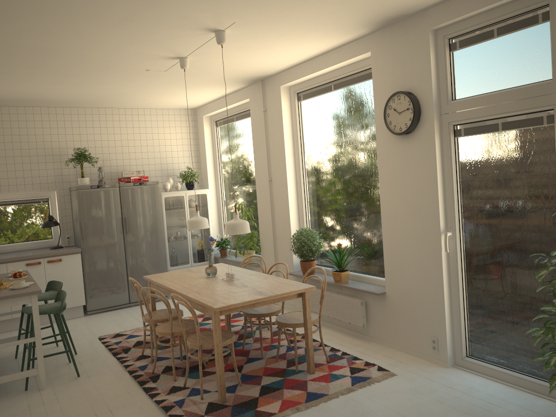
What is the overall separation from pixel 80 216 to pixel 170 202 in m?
1.28

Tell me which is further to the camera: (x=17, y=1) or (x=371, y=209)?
(x=371, y=209)

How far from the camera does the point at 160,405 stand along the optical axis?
3.63 metres

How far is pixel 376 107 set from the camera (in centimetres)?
441

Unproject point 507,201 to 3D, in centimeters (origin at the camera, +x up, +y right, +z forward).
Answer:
(5, 167, 353)

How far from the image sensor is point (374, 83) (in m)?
4.40

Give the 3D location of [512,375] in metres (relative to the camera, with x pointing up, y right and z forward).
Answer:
(-1.24, 1.74, 3.59)

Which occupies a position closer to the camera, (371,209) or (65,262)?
(371,209)

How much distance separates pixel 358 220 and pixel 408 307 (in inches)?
43.3

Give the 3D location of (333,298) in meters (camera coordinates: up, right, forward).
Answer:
(-0.94, 0.58, 5.06)

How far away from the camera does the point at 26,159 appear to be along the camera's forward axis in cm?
661

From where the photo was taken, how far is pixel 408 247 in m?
4.23

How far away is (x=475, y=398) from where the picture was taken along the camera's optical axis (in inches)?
135

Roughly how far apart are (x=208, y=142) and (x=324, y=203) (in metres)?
2.98

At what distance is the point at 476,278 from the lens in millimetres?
3812

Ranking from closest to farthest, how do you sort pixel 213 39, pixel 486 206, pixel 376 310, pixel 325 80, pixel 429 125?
pixel 486 206 < pixel 429 125 < pixel 213 39 < pixel 376 310 < pixel 325 80

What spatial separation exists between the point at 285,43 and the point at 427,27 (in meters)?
1.28

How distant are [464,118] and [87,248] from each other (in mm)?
5058

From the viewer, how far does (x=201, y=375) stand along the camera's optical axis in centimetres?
375

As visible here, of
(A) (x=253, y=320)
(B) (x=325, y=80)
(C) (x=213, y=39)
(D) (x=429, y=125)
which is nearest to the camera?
(D) (x=429, y=125)

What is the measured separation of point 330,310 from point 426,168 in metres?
1.94

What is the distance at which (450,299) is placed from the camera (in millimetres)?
3993

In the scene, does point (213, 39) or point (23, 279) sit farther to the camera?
point (23, 279)
